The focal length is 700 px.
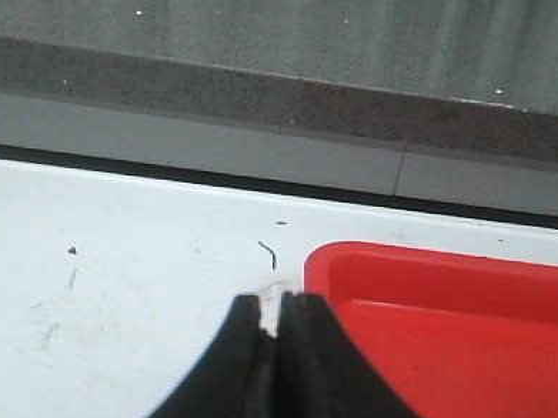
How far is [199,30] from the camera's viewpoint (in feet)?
1.902

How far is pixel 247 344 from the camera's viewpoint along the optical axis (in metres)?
0.103

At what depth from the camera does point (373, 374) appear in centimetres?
9.3

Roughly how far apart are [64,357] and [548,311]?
0.929 ft

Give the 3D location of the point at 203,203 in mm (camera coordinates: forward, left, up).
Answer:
(518, 56, 4)

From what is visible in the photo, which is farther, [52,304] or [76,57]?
[76,57]

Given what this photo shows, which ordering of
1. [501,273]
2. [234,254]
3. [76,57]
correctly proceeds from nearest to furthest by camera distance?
[501,273]
[234,254]
[76,57]

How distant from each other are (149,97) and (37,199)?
0.107 m

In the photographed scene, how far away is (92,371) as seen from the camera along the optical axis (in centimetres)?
35.4

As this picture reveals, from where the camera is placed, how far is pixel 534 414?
365 mm

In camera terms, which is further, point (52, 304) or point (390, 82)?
point (390, 82)

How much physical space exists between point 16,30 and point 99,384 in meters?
0.287

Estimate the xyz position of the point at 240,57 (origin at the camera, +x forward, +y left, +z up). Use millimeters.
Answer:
(526, 29, 115)

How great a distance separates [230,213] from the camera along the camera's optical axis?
0.511m

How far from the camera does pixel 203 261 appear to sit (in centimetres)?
45.1

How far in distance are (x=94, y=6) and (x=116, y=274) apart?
0.935ft

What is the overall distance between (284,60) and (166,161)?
121 millimetres

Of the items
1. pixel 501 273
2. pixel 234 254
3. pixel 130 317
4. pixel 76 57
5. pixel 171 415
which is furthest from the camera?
pixel 76 57

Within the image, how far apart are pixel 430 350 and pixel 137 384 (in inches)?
6.44

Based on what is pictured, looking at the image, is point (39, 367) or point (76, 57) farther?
point (76, 57)

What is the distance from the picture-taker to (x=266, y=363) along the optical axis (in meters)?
0.107

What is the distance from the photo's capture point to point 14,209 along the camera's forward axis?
0.476 meters

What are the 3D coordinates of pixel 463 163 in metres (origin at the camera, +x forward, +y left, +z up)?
(0.536, -0.141, 0.035)
